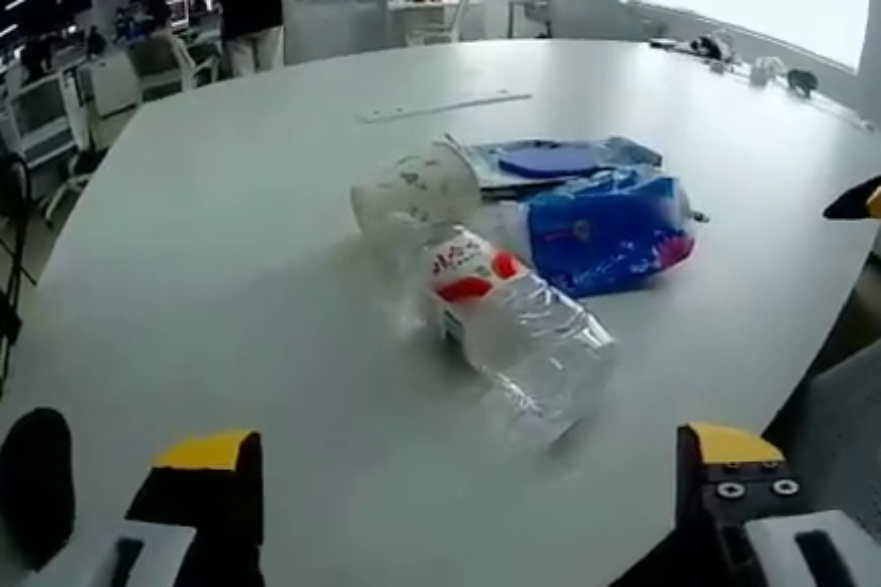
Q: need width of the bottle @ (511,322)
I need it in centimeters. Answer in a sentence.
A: The breadth of the bottle @ (511,322) is about 5.7 cm.
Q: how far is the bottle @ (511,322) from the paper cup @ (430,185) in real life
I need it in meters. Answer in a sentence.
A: The straight-line distance between the paper cup @ (430,185) and the bottle @ (511,322) is 0.142 m.
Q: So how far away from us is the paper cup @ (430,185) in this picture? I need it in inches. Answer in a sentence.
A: Looking through the camera, the paper cup @ (430,185) is about 12.2 in away.
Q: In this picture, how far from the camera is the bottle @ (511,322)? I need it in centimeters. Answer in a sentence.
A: The bottle @ (511,322) has a depth from the camera of 20.4 cm.
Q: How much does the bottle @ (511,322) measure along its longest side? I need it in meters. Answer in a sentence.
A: The estimate for the length of the bottle @ (511,322) is 0.131 m.
